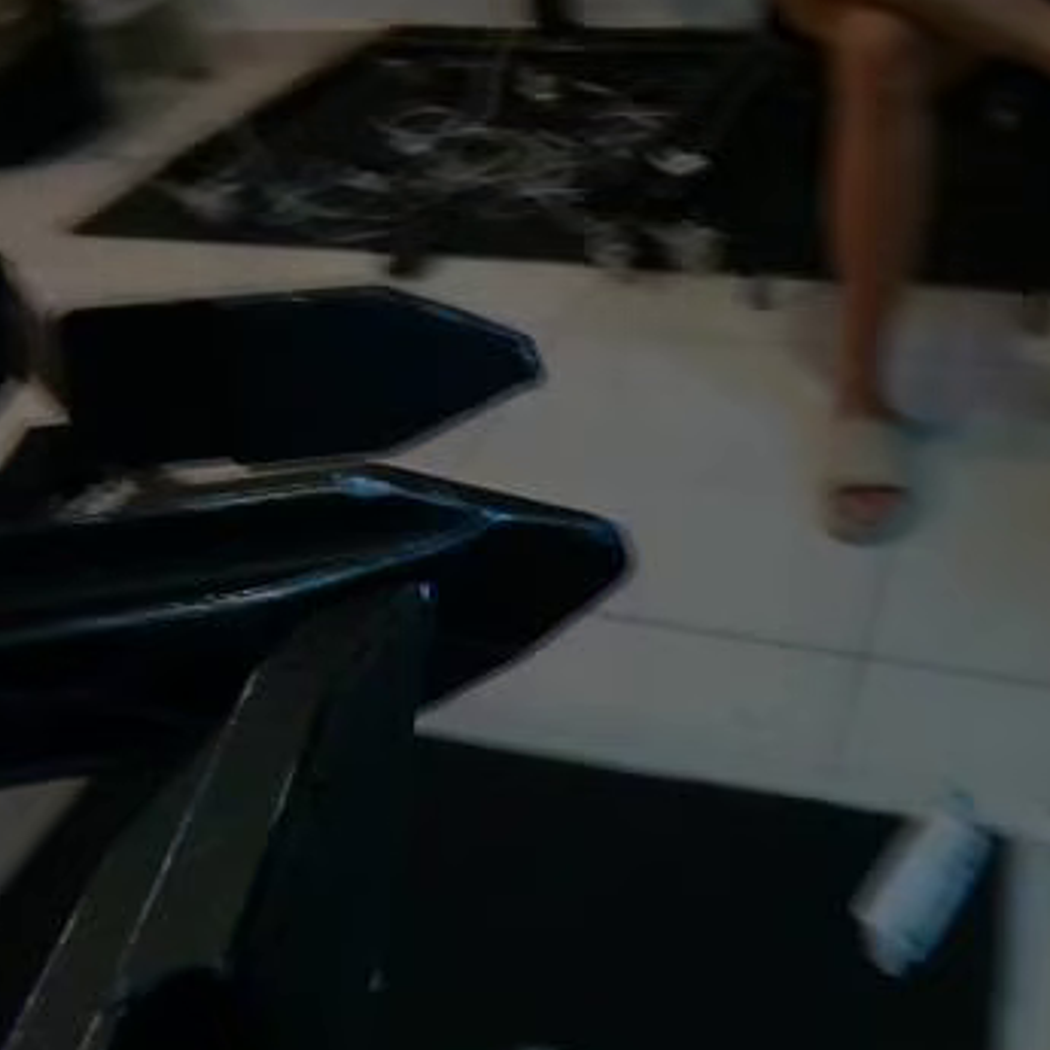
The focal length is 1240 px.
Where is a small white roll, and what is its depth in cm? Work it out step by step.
Position in the image: (923, 881)
Opposite edges: (868, 959), (973, 810)
Size in pixels = sqrt((973 - 868)^2 + (959 - 810)^2) = 182 px
Physical size ≈ 14.4 cm
Depth = focal length * physical size / size in pixels = 1240 * 14.4 / 182 = 98.1 cm
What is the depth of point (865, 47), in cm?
119.8
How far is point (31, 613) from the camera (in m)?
0.123
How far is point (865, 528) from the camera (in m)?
1.288
